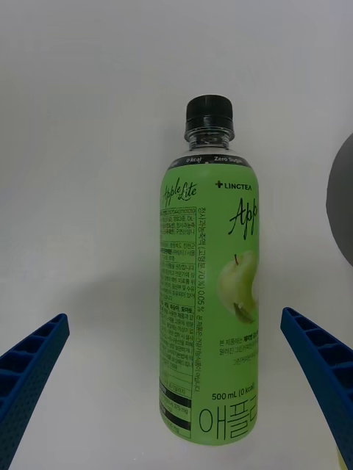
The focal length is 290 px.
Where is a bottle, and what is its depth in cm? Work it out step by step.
Location: (209, 316)
Opposite edges: (208, 443), (210, 95)
Span in the image = sqrt((210 - 208)^2 + (443 - 95)^2) = 348 px
True span ≈ 20.2 cm
Distance from the camera = focal length * true span / span in the image = 290 * 20.2 / 348 = 16.8 cm
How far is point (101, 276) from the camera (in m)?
0.20
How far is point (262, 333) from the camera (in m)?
0.23
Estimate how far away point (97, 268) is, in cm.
20.4
